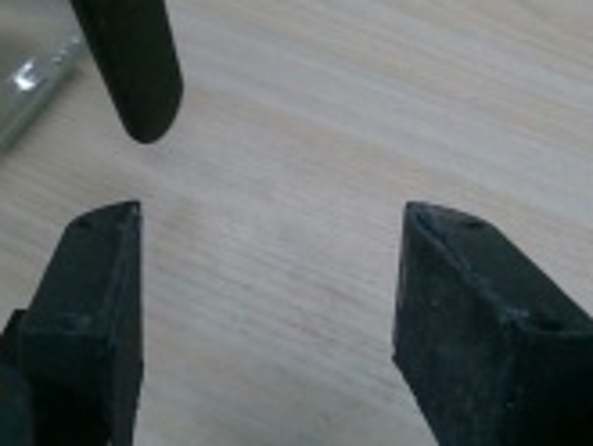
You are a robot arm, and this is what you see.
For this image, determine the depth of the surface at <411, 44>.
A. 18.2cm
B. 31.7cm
A
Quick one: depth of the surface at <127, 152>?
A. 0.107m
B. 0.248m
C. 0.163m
C
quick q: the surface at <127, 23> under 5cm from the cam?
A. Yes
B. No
B
